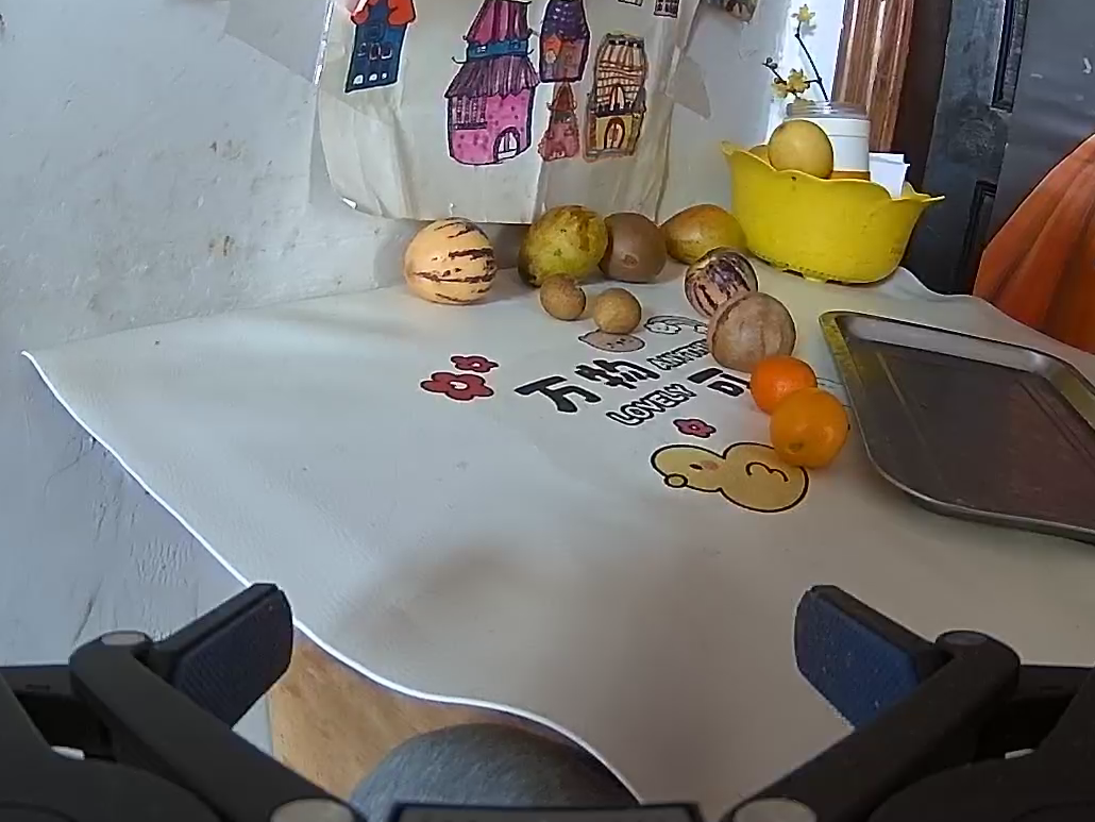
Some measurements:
To drag the small orange fruit seen at [810, 423] away from the striped fruit seen at [450, 255], should I pull it rightward in the picture?
yes
Pushing the small orange fruit seen at [810, 423] away from the striped fruit seen at [450, 255]: right or left, camera view?
right
If this image loads line by line from the top down, which of the yellow fruit seen at [798, 145] or the small orange fruit seen at [810, 423] appears on screen first?
the yellow fruit
